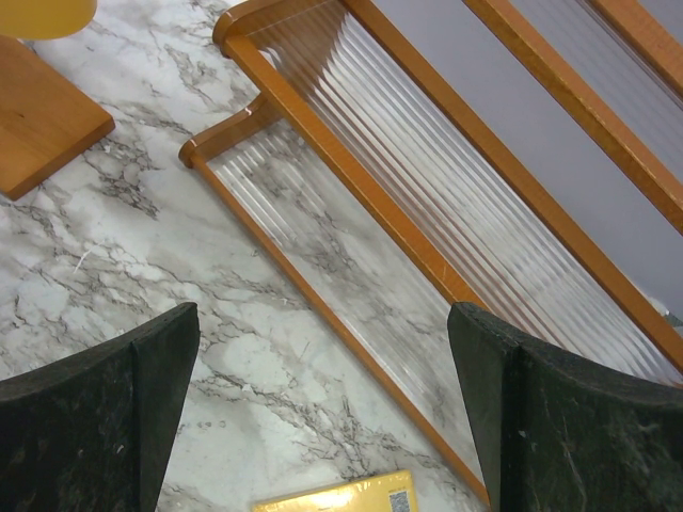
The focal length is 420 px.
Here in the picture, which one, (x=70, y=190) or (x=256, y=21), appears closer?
(x=256, y=21)

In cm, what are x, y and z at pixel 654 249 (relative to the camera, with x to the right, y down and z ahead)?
(39.8, -1.1, 53.1)

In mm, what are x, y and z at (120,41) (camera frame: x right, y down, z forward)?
(-253, -246, 471)

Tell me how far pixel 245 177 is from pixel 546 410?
42.3cm

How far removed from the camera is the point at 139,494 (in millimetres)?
103

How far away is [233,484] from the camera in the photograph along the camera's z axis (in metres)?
0.363

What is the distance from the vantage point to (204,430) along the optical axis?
37.0 centimetres

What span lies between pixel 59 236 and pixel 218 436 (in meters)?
0.237

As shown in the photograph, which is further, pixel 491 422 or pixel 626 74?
pixel 626 74

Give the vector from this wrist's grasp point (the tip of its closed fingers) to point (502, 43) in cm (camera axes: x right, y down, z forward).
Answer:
(8.6, -12.6, 6.0)

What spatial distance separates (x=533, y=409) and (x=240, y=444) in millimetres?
344

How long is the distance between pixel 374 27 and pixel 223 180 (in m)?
0.214

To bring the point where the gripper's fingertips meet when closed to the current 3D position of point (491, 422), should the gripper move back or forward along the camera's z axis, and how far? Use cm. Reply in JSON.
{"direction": "back", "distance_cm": 3.9}

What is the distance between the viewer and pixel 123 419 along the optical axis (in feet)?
0.312

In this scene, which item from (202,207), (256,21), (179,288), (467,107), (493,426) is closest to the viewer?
(493,426)

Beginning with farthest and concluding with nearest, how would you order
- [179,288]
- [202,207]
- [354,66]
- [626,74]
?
[354,66] → [202,207] → [179,288] → [626,74]

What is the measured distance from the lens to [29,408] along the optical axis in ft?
0.219

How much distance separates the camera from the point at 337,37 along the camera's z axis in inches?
16.37

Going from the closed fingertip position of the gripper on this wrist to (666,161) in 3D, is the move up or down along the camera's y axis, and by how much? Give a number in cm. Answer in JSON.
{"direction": "up", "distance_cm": 6.7}

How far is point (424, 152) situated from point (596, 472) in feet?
1.649

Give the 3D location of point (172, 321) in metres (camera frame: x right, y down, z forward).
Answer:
(-0.051, 0.019, 0.124)

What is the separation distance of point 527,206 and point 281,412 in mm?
292

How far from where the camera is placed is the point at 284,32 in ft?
1.172

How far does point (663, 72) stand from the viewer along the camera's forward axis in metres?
0.235

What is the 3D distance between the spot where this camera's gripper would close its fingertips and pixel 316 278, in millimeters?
297

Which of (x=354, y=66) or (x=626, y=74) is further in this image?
(x=354, y=66)

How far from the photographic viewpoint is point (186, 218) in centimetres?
42.7
